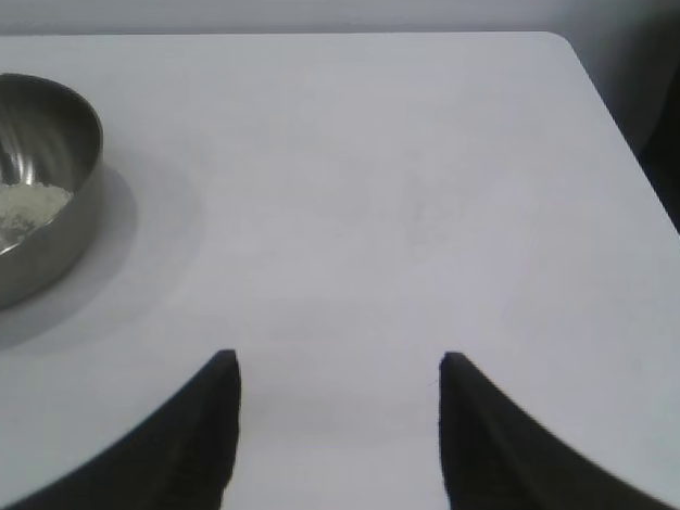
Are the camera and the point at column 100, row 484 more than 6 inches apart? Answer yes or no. No.
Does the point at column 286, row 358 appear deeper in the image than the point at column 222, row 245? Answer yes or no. No.
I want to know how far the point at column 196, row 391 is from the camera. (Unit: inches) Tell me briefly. About 3.9 inches from the camera.
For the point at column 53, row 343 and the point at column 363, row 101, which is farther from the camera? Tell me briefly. That's the point at column 363, row 101.
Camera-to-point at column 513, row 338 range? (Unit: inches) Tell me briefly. The depth is 14.8 inches.
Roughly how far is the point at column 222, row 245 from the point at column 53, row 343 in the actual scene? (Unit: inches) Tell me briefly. Roughly 5.2 inches in a straight line.
